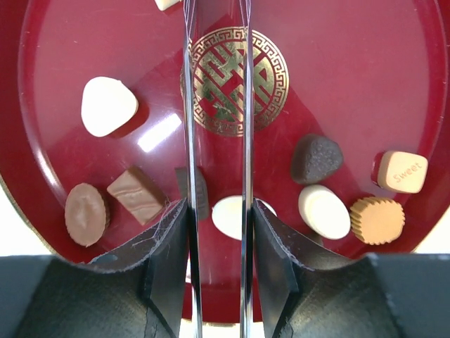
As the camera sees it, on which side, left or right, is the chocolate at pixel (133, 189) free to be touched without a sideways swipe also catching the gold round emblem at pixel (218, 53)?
Left.
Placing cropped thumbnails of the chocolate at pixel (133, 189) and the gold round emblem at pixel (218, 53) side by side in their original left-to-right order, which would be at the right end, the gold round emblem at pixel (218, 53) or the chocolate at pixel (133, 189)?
The gold round emblem.
